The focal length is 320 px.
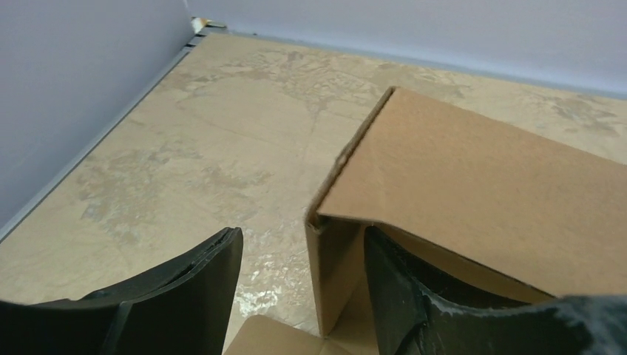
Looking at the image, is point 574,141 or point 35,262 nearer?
point 35,262

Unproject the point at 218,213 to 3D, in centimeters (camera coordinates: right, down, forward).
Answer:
(-9.3, 3.1, 29.8)

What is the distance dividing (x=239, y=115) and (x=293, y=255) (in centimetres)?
18.8

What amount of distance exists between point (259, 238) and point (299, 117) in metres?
0.15

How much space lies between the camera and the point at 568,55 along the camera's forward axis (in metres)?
0.38

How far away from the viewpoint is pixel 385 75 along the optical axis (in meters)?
0.41

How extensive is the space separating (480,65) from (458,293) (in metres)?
0.44

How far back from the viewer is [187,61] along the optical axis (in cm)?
44.4

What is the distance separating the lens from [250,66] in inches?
16.93

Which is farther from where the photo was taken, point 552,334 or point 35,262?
point 35,262

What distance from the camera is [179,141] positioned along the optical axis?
355 millimetres

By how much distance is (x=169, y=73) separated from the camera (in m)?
0.43

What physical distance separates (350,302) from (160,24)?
47.5cm

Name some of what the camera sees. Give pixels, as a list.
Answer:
- paper box (480, 166)

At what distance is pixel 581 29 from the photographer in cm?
35.5

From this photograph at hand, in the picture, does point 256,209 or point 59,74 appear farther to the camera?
point 59,74

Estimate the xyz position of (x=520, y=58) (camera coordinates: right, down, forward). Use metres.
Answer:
(0.259, -0.156, 0.402)

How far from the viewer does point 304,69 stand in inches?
16.59
